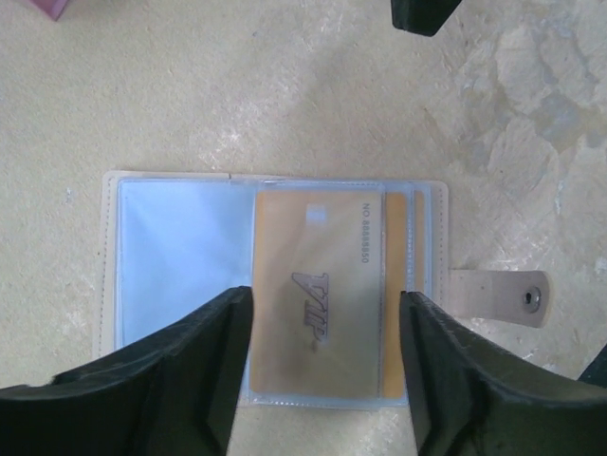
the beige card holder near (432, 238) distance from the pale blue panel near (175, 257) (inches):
4.6
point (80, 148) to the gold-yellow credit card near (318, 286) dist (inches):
5.2
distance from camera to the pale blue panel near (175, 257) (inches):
7.2
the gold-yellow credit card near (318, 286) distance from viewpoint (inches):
6.9
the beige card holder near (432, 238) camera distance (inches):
7.3
